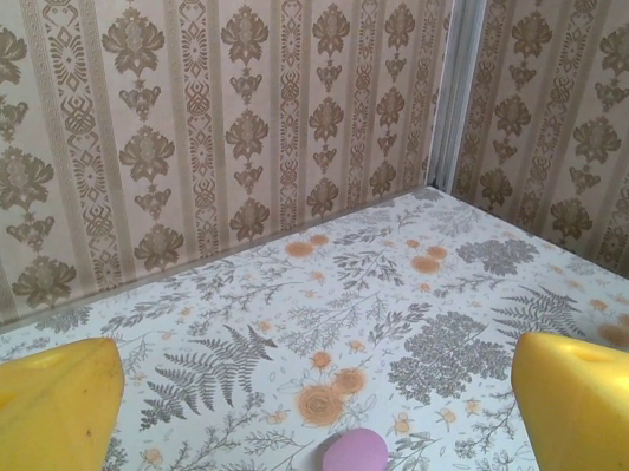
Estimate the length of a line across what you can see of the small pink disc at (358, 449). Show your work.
Physical size ≈ 4.7 cm
Opposite edges: (328, 449), (386, 449)
Size in the image = 386 - 328 = 58 px
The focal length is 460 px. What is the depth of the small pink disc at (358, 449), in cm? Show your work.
Distance from the camera = focal length × physical size / size in the image = 460 × 4.7 / 58 = 37.3 cm
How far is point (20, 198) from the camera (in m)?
0.505
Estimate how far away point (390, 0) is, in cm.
71.4
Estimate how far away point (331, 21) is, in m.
0.664
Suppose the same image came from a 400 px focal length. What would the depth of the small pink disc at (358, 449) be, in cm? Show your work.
Distance from the camera = focal length × physical size / size in the image = 400 × 4.7 / 58 = 32.4 cm
